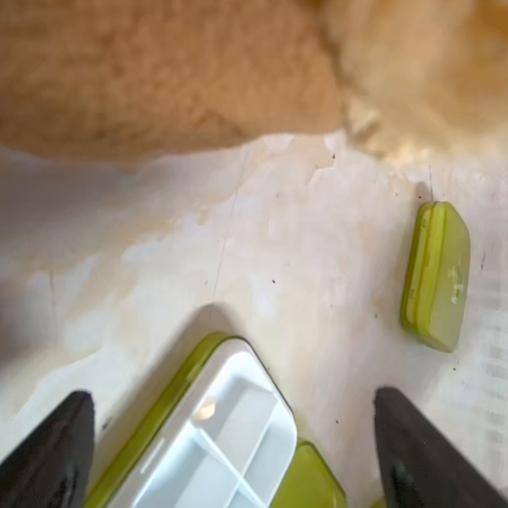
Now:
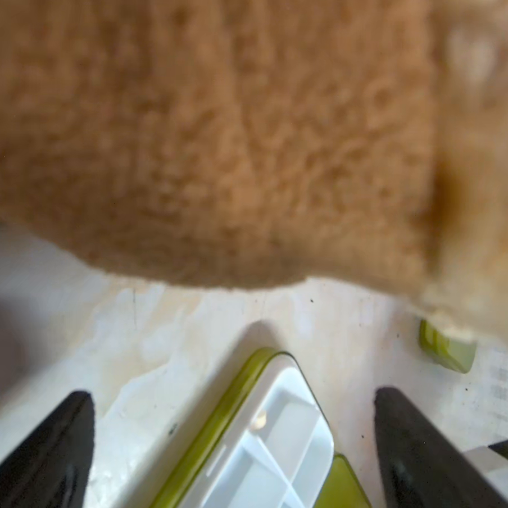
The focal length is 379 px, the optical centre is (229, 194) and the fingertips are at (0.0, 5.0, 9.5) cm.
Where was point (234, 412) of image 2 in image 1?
[176, 402]
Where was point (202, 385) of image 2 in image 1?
[141, 376]
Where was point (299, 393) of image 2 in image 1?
[255, 379]
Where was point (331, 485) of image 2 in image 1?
[295, 475]
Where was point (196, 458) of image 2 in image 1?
[133, 454]
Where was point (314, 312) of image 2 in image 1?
[277, 292]
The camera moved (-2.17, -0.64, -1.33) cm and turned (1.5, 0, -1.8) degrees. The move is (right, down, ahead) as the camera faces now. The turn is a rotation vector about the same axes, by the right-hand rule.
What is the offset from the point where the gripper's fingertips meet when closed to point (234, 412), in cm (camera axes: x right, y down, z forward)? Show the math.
Same point in image 1: (176, 402)
Lens distortion: small
Without the rotation = (176, 402) rotated by (-1.5, 0, 1.8) degrees = (168, 413)
Disparity in x = 168 − 234 = -66 px
Pixels from centre = 168 − 229 = -61 px
Depth = (focal length × move right − pixels from centre × move ahead) ÷ disparity = (379 × (-2.17) − (-61) × (-1.33)) ÷ (-66) = (-822.43 − 81.13) ÷ (-66) = -903.56 ÷ (-66) = 13.7 cm
Right of the camera ≈ 0.2 cm
Down from the camera ≈ 7.4 cm
Offset = (right, down, depth) − fingertips = (0.2, 7.4, 13.7) − (0.0, 5.0, 9.5) = (0.2, 2.4, 4.2) cm
Between the fingers? no
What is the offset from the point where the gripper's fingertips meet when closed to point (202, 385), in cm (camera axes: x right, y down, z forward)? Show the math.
Same point in image 1: (141, 376)
Lens distortion: small
Without the rotation = (141, 376) rotated by (-1.5, 0, 1.8) degrees = (134, 385)
Disparity in x = 134 − 202 = -68 px
Pixels from centre = 134 − 229 = -95 px
Depth = (focal length × move right − pixels from centre × move ahead) ÷ disparity = (379 × (-2.17) − (-95) × (-1.33)) ÷ (-68) = (-822.43 − 126.35) ÷ (-68) = -948.78 ÷ (-68) = 14.0 cm
Right of the camera ≈ -1.0 cm
Down from the camera ≈ 6.6 cm
Offset = (right, down, depth) − fingertips = (-1.0, 6.6, 14.0) − (0.0, 5.0, 9.5) = (-1.0, 1.6, 4.5) cm
Between the fingers? no
